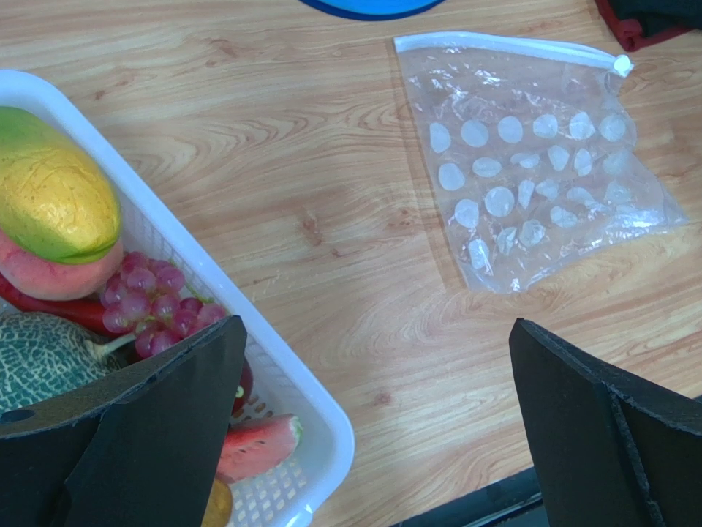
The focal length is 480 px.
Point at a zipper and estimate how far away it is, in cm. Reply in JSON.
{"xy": [566, 52], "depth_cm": 51.5}
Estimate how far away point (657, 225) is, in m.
0.534
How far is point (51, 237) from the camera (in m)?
0.269
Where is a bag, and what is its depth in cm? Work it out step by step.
Position in the image: (550, 192)
Edges: (499, 37), (577, 258)
Span in pixels = √((577 - 499)² + (258 - 37)²) = 234 px
Physical span ≈ 24.8 cm
Distance = focal length · physical span / span in pixels = 480 · 24.8 / 234 = 50.9 cm
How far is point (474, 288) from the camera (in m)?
0.474
